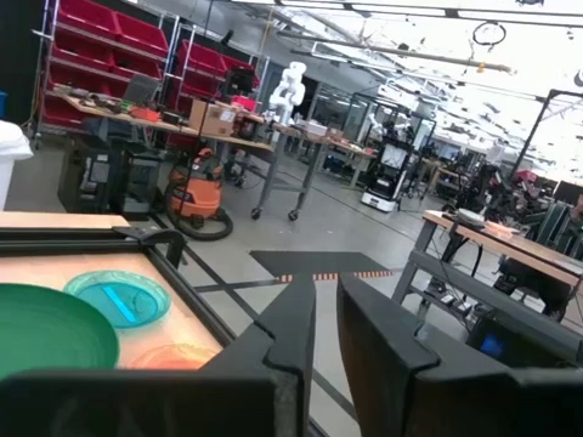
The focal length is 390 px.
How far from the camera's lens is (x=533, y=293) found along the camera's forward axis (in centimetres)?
250.6

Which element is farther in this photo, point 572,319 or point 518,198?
point 518,198

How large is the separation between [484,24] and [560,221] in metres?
3.31

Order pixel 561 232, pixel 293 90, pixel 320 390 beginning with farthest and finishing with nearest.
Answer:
pixel 293 90
pixel 561 232
pixel 320 390

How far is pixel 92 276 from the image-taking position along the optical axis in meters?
0.64

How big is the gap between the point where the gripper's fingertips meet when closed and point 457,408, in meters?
0.06

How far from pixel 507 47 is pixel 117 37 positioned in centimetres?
452.3

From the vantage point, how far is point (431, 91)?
559.0 centimetres

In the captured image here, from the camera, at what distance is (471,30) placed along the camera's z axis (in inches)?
198.47

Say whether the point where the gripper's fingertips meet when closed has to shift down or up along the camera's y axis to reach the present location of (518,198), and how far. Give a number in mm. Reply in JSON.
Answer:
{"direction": "up", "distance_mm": 170}

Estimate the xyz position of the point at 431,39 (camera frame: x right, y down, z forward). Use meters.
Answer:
(1.878, -2.405, 5.305)

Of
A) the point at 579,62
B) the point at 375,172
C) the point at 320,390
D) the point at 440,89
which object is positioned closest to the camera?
the point at 320,390

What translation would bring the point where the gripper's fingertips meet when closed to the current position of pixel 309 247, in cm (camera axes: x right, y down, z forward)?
(15.8, 25.7, 370.6)

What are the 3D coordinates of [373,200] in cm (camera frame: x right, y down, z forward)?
(127.2, -27.4, 617.2)

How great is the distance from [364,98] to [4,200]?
4.80 metres

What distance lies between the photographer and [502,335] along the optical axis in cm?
217.8

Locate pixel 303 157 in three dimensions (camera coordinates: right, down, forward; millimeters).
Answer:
(179, -988, 6368)

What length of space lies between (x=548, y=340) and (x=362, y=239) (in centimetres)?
262.1

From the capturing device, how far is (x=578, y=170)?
443.3cm

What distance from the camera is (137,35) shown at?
4.22 m

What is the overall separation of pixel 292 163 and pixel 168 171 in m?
2.84

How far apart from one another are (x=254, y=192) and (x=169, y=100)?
1.54 m

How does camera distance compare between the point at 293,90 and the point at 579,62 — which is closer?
the point at 293,90

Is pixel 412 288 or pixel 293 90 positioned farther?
pixel 293 90

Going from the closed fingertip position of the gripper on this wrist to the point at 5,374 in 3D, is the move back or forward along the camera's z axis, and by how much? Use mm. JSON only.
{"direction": "forward", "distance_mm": 299}

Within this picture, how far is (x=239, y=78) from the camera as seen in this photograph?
15.816 feet

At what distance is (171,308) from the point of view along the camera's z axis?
63.8 centimetres
